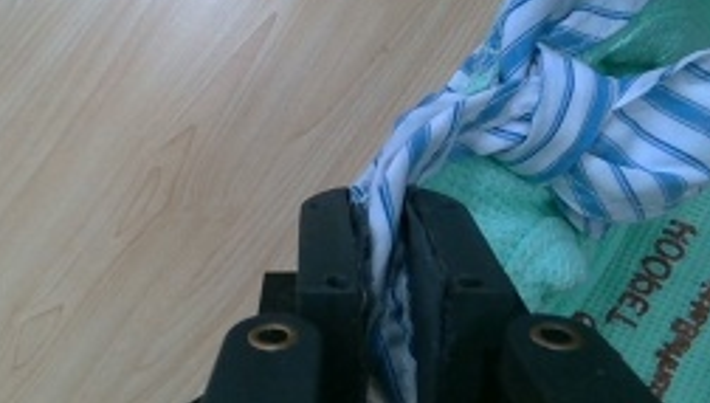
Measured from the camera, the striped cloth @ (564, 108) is 9.8 cm away.
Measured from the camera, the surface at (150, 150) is 28.2 cm away.
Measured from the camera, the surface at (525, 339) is 6.9 cm away.
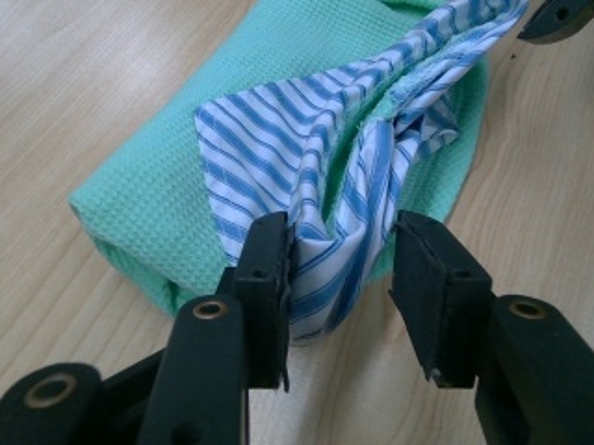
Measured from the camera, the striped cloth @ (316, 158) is 11.5 cm away.
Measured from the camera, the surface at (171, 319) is 14.8 cm away.
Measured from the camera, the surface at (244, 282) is 7.3 cm away.
